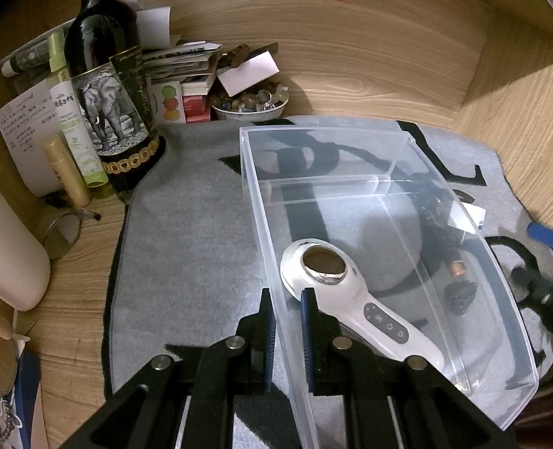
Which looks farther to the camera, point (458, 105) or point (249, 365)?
point (458, 105)

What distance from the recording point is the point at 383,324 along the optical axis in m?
0.14

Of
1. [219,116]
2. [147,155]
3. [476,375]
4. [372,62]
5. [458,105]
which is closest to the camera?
[476,375]

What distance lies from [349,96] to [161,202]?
35.4cm

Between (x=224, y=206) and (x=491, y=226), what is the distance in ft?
1.15

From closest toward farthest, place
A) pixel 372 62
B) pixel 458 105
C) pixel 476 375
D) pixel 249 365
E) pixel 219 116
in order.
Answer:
pixel 249 365, pixel 476 375, pixel 219 116, pixel 372 62, pixel 458 105

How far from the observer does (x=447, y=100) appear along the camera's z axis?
1.243 ft

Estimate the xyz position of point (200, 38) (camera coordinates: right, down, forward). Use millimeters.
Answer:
(-114, -271, 264)

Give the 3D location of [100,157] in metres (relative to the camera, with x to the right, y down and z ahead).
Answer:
(-0.171, -0.067, 0.184)

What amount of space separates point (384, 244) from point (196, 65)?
0.27m

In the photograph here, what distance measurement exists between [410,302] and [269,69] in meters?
0.30

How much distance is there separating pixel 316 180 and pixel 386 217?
0.08 metres

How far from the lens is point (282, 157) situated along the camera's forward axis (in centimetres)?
20.8

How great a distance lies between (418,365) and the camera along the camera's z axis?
57mm

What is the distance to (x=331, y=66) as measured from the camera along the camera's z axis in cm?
33.0

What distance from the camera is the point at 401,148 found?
212 millimetres

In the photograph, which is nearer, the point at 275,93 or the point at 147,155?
the point at 147,155

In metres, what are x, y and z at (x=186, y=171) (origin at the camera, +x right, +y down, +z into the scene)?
(-0.099, -0.059, 0.250)

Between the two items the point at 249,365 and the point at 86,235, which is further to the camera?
the point at 86,235

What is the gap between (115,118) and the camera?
0.16 meters

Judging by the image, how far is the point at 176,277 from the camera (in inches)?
7.23

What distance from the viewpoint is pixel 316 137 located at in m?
0.20

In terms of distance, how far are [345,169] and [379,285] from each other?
0.12 meters
